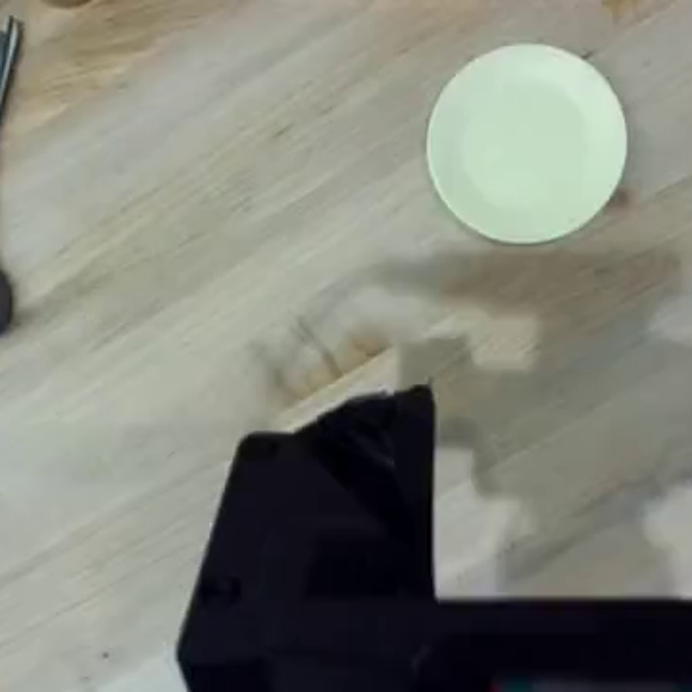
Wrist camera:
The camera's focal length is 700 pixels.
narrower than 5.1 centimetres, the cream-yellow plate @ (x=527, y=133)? No
